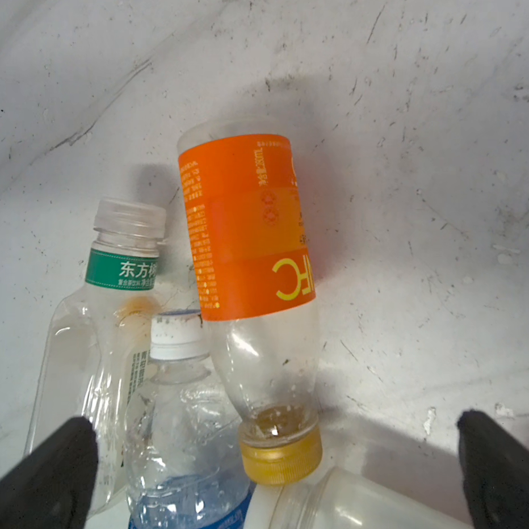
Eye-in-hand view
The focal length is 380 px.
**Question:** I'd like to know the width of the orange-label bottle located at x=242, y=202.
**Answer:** 2.1 inches

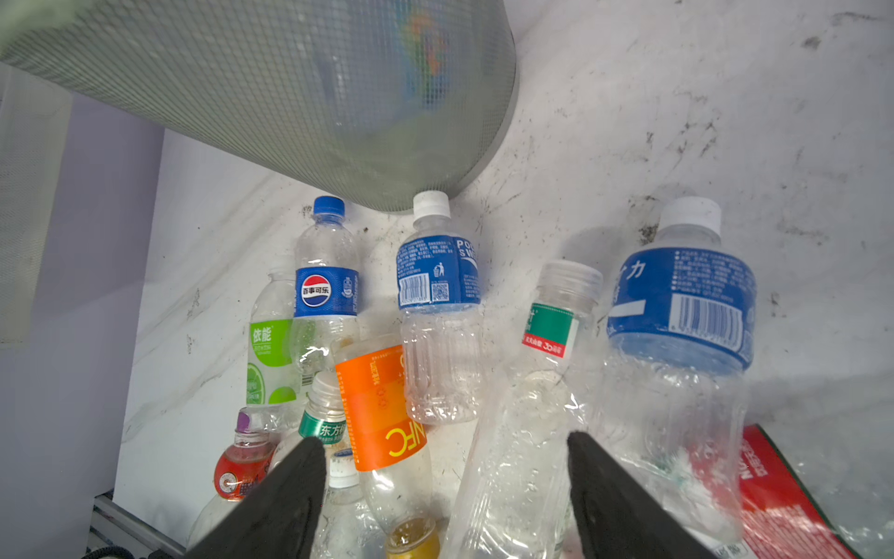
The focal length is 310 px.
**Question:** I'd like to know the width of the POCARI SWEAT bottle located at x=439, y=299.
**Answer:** 2.3 inches

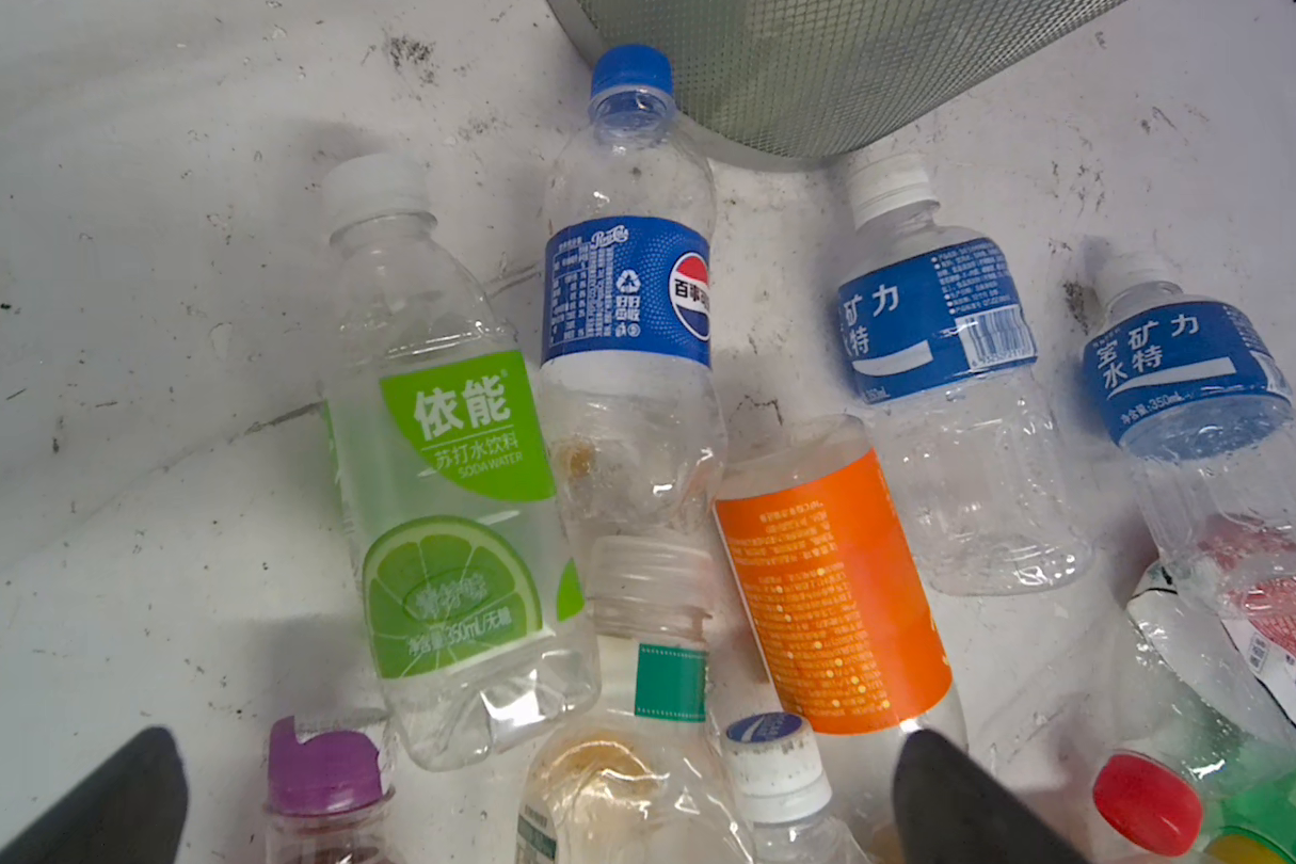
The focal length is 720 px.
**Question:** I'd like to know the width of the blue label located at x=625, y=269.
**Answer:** 2.0 inches

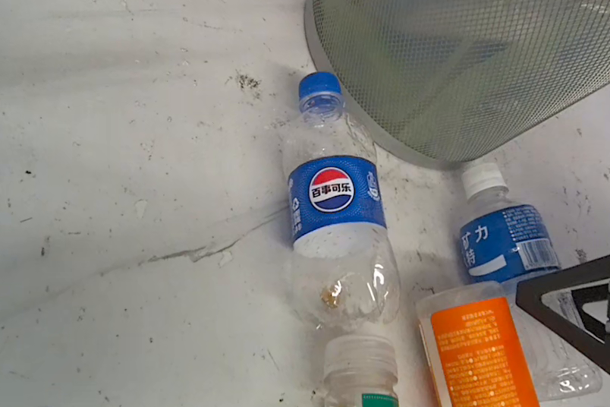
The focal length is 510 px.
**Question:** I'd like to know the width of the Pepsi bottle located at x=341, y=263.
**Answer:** 2.2 inches

